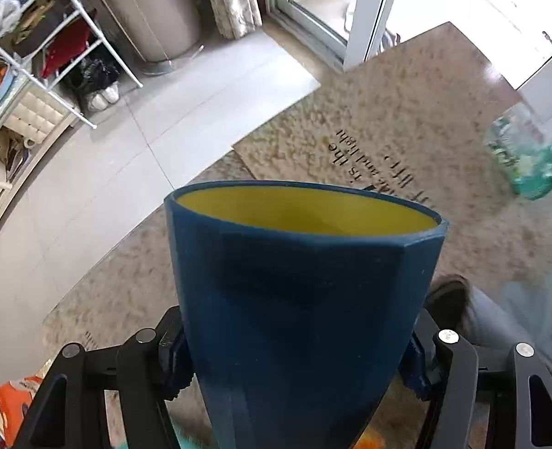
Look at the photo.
Find the blue cup. Give the pixel, then the depth in millimetres.
column 298, row 324, 48 mm

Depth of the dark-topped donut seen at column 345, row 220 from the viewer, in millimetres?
I can't find the dark-topped donut in this picture.

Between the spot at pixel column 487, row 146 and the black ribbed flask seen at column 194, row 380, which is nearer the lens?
No black ribbed flask in view, so I can't say.

What is the depth value of the spot at pixel column 445, row 148, in millimetres?
Somewhere near 220 mm.

Can you tell how far the spot at pixel column 270, row 20 is from the camera, in millimetres?
That's 1100 mm.

